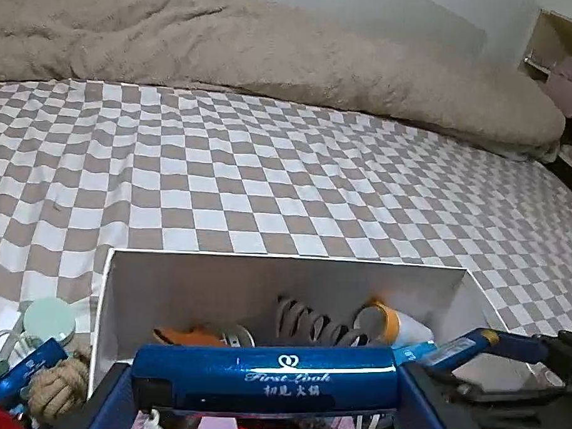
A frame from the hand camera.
Would the centre of the photo get closer to the mint lid at <50, 319> if the mint lid at <50, 319> were nudged slightly rightward?

yes

From the camera's view, the mint lid at <50, 319> is not on which side of the blue metallic lighter at <266, 379>: right or left?

right

Of the blue metallic lighter at <266, 379> and the mint lid at <50, 319>, is the mint lid at <50, 319> the one that isn't nearer the camera?

yes

